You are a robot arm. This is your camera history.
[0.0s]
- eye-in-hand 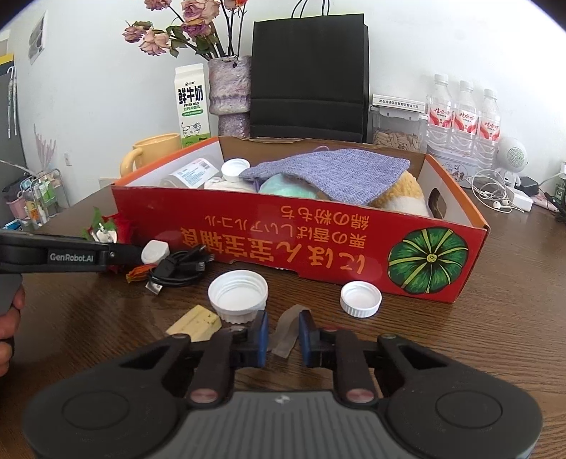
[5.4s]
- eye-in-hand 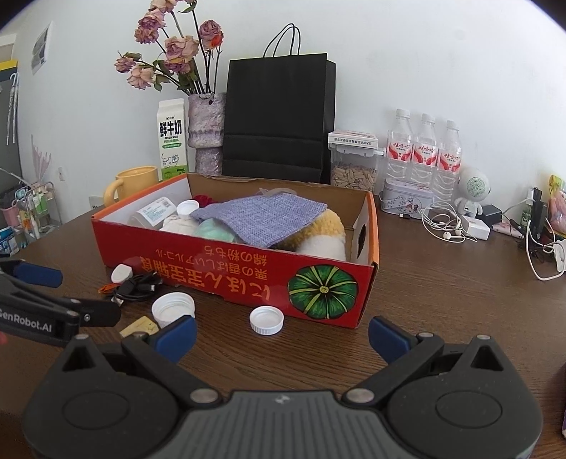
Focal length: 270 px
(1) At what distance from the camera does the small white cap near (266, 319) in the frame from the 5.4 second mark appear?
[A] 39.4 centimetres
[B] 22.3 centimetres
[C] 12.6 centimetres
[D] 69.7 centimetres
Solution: B
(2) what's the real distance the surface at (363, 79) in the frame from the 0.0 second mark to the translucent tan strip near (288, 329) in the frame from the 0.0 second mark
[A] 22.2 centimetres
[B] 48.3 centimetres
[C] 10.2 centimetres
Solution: B
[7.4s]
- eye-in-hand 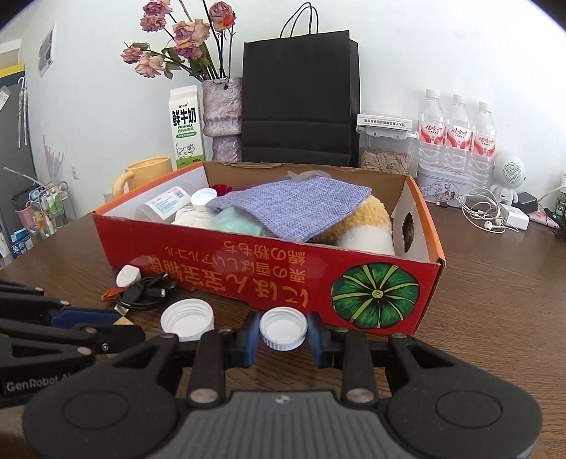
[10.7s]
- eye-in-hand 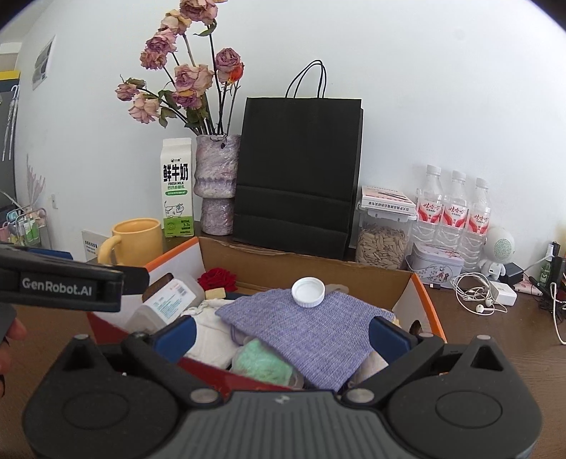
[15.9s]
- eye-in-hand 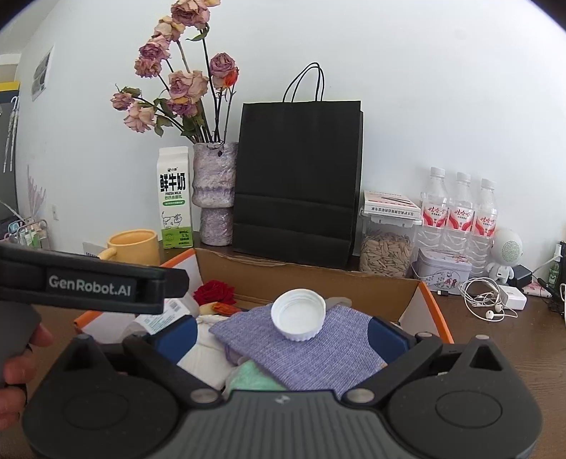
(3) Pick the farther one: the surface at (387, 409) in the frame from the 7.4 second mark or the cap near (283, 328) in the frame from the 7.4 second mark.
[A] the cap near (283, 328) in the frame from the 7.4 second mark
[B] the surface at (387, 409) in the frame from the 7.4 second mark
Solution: A
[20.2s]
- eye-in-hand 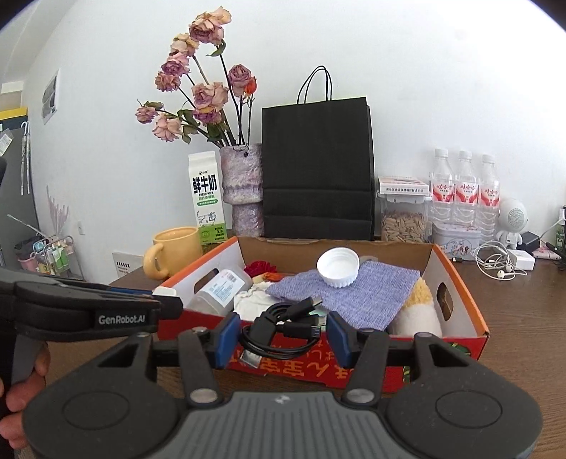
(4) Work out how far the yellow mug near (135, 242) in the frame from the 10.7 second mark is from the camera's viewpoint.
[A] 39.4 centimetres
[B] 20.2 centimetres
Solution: A
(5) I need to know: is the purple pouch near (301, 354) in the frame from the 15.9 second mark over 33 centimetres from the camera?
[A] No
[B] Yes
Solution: A
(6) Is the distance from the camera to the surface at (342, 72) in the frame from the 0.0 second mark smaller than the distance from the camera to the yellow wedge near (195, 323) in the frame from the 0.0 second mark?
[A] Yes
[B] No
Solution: B
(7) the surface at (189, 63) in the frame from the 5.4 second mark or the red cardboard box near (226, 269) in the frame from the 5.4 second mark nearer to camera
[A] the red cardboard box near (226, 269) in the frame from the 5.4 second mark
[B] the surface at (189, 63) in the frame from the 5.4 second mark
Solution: A
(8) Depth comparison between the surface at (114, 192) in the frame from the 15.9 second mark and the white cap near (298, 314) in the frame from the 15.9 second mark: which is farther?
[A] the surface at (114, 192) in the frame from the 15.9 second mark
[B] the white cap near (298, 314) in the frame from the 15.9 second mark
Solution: A
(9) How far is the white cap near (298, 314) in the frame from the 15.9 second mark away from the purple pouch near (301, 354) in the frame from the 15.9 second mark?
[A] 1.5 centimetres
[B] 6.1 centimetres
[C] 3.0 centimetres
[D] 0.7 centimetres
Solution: C
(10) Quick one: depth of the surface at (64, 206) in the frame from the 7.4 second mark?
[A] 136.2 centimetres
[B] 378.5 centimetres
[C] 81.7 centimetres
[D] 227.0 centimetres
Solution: A
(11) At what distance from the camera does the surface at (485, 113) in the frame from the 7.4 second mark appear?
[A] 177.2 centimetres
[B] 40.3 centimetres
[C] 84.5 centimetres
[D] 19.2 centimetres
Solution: B
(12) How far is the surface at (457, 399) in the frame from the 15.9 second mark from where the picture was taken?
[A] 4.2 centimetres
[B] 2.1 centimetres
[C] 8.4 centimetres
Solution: A
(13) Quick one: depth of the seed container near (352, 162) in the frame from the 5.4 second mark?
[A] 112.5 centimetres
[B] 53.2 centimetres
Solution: B
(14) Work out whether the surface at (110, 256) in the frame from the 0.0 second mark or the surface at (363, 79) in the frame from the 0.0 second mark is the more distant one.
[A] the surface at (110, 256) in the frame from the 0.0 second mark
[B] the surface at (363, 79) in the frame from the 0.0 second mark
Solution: B
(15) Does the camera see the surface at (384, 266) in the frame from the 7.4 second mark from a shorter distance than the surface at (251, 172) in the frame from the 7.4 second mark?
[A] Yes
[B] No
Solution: A
